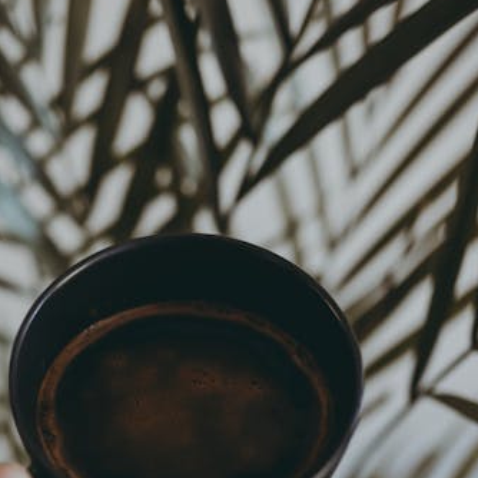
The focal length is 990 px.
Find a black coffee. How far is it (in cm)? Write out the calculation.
Location: (183, 408)
Edge pixels: (37, 405), (329, 411)
Size in the image = √((329 - 37)² + (411 - 405)²) = 292 px
Real size ≈ 8.0 cm
Distance = focal length · real size / size in the image = 990 · 8.0 / 292 = 27.1 cm
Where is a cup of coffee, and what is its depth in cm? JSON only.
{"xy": [182, 401], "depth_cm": 26.9}
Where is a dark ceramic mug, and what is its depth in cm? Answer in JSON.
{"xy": [179, 284], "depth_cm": 28.9}
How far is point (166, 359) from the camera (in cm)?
28.0
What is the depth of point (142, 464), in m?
0.259
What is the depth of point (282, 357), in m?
0.281
